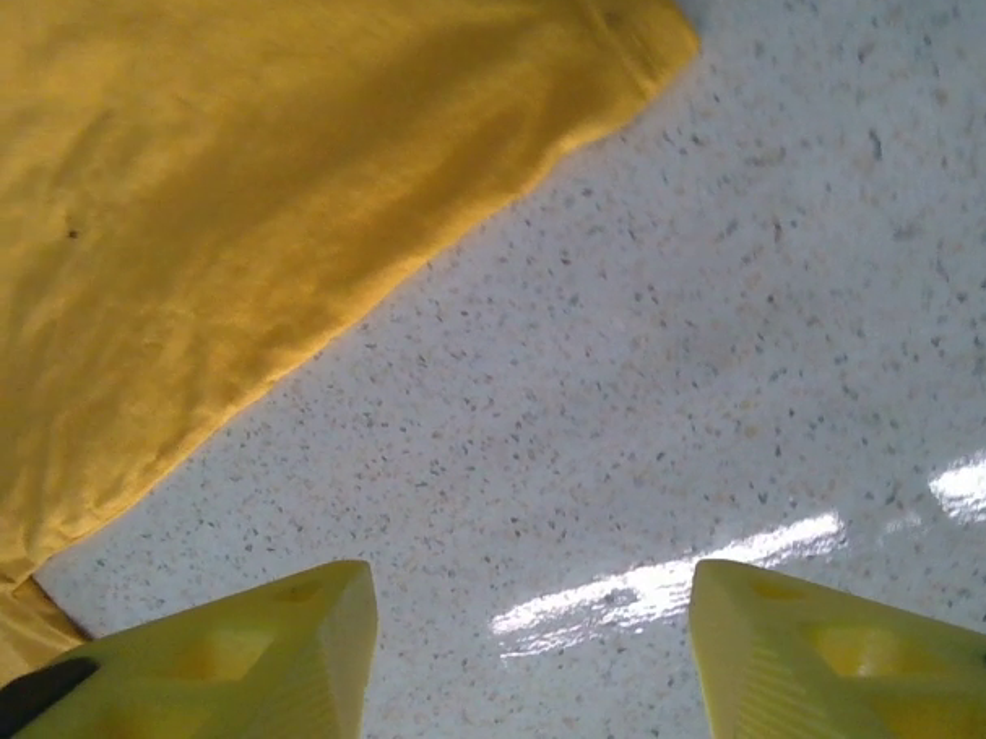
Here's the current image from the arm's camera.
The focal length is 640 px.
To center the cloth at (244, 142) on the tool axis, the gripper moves 100 mm to the left and 41 mm up.
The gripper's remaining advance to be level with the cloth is 164 mm.
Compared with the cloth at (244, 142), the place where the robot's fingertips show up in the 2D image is lower.
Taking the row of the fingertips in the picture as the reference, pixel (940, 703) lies below it.
